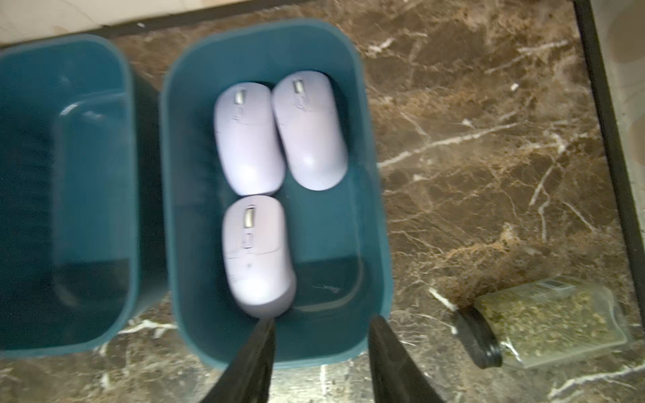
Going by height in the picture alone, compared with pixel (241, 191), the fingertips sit lower.
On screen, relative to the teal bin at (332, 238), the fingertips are lower.
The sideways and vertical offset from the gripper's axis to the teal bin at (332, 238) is 0.01 metres right and 0.04 metres down.
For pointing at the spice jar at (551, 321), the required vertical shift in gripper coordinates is down.
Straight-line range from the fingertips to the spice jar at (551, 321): 0.20 metres.
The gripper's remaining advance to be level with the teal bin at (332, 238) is 0.12 metres.
